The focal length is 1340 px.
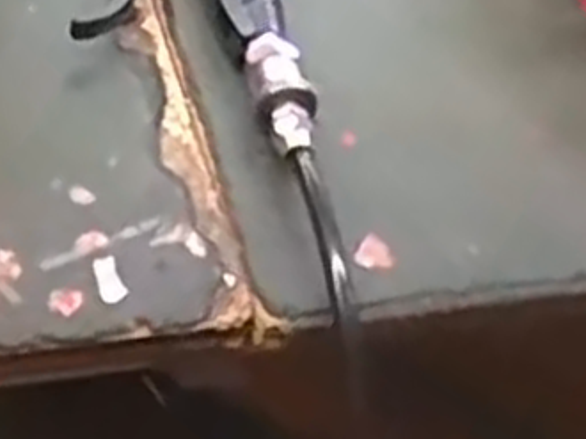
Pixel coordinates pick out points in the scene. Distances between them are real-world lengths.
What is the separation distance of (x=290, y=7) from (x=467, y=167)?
0.302 feet

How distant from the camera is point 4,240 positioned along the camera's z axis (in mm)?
446

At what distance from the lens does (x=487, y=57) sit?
0.55m

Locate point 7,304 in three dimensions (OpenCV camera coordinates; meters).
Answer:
(-0.092, 0.028, 0.431)

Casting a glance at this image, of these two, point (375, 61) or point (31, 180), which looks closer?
point (31, 180)

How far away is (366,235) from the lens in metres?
0.47

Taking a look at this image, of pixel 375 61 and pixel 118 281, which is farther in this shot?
pixel 375 61

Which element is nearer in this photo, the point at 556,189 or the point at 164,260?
the point at 164,260

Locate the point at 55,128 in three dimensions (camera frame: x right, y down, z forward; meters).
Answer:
(-0.086, -0.033, 0.482)

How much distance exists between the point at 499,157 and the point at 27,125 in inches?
6.94

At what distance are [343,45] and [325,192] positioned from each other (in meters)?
0.08

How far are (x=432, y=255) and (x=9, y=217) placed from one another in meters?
0.15

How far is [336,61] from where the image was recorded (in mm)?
517

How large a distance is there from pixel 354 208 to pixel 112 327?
0.10m

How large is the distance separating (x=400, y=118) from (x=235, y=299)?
108 millimetres

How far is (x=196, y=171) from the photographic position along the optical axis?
1.576 ft

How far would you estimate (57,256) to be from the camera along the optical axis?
444mm

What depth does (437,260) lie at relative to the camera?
0.47 meters

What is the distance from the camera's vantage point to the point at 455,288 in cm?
46.5

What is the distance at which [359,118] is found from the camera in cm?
50.7

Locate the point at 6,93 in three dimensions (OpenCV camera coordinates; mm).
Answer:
(-106, -47, 490)
